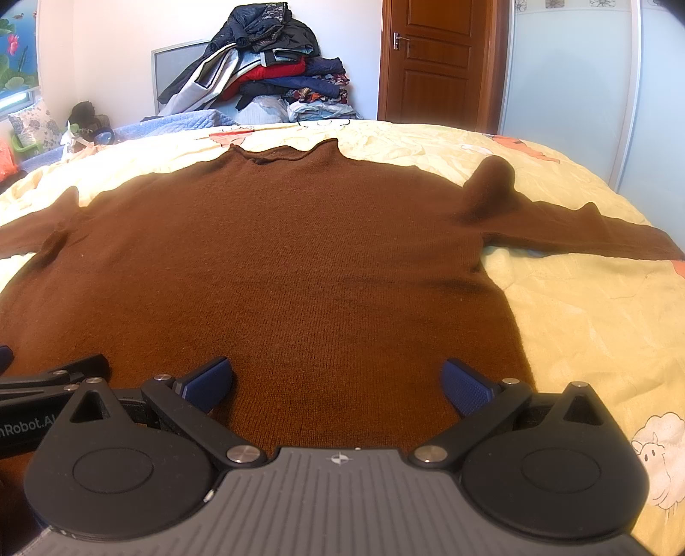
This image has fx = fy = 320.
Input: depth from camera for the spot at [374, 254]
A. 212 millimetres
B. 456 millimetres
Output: A. 212 millimetres
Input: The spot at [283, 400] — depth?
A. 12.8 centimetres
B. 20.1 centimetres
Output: A. 12.8 centimetres
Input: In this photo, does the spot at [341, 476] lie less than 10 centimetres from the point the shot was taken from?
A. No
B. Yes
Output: B. Yes
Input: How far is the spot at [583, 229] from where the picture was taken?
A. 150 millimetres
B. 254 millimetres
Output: B. 254 millimetres
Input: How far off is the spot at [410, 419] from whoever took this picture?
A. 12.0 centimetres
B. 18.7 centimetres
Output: A. 12.0 centimetres
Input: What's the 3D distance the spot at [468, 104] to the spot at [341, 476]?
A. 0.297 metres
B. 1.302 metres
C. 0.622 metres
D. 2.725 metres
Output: D. 2.725 metres
